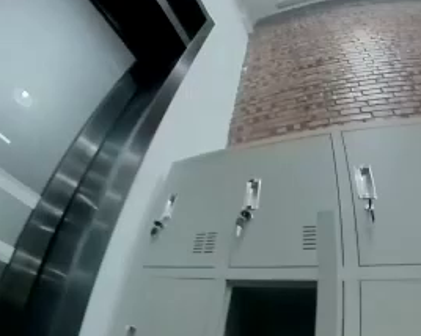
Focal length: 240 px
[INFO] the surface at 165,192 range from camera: 0.8 metres
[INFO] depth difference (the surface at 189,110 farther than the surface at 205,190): 0.5 metres
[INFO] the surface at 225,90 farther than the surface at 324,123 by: 0.4 metres
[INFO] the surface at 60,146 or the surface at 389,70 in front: the surface at 60,146
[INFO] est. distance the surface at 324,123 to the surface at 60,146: 1.3 metres
